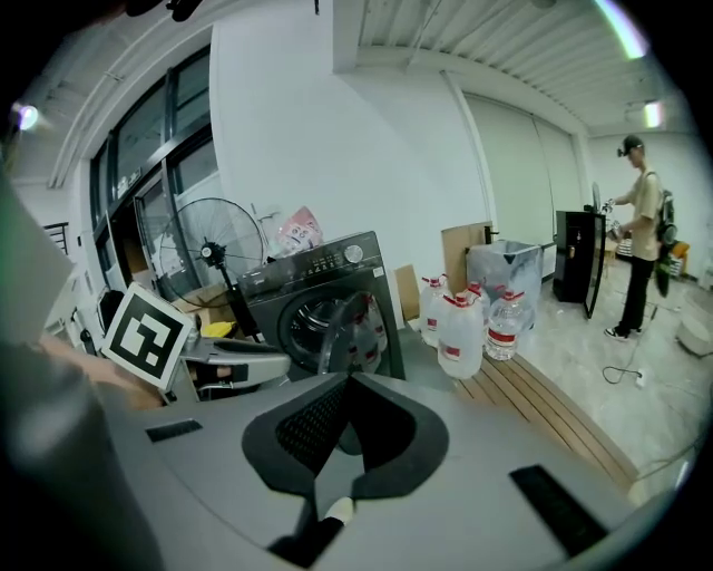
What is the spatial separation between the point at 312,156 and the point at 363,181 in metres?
0.454

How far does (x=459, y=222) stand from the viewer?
134.1 centimetres

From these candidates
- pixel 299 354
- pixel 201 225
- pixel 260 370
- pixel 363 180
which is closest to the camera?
pixel 260 370

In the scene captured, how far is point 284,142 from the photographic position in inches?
40.69

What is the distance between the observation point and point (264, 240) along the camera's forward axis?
1.241 m

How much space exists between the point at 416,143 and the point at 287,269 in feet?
4.951

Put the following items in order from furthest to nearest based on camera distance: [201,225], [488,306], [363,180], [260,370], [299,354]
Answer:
[201,225], [363,180], [488,306], [299,354], [260,370]

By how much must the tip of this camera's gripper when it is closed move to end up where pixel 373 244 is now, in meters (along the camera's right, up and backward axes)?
(0.090, 0.225, -0.511)

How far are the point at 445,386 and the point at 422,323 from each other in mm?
532

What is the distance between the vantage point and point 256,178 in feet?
3.612

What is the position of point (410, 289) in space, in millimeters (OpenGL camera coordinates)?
(517, 9, -1429)

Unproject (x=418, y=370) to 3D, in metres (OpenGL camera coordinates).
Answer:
(0.416, -0.502, -0.953)

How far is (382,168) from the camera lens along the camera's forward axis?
3.847 feet

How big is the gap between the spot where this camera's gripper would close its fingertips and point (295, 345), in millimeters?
730

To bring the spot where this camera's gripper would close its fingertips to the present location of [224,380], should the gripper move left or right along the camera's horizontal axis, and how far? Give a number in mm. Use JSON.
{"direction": "left", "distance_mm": 122}

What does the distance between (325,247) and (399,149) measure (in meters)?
1.241

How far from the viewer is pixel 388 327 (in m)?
0.728

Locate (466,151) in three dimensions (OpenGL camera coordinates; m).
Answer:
(1.097, 1.336, -1.149)

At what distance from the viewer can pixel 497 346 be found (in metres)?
0.916

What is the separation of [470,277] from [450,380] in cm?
102.3

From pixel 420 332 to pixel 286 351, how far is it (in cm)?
108.1

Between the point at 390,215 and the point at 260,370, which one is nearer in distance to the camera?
the point at 260,370

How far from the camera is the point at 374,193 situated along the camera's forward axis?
1.228 metres

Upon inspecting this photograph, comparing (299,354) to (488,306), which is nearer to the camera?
(299,354)

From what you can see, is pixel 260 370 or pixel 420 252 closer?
pixel 260 370

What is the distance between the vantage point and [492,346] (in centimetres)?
95.3

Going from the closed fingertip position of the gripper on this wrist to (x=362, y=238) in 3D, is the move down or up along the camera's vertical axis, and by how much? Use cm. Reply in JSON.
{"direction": "up", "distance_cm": 24.7}
